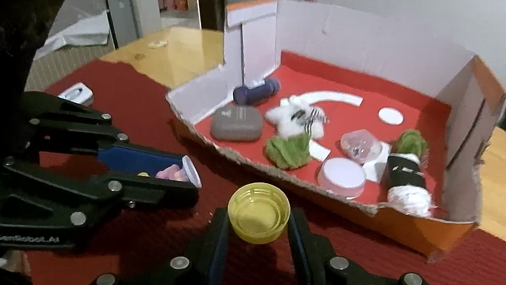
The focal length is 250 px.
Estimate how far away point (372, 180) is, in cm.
20.0
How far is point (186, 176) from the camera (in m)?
0.15
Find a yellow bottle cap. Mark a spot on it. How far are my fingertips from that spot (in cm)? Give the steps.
Where the fingertips would meet: pixel (259, 227), depth: about 12.9 cm
Yellow bottle cap: pixel (257, 224), depth: about 12.3 cm
Ahead = object depth - fingertip depth = 12.3 - 12.9 = -0.6 cm
Right of the fingertips: about -0.1 cm
Down from the fingertips: about -0.4 cm
Distance = sqrt(ahead^2 + right^2 + down^2) = sqrt((-0.6)^2 + (-0.1)^2 + (-0.4)^2) = 0.7 cm
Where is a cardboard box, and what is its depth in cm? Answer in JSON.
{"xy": [400, 222], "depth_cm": 13.3}
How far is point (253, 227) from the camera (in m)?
0.12
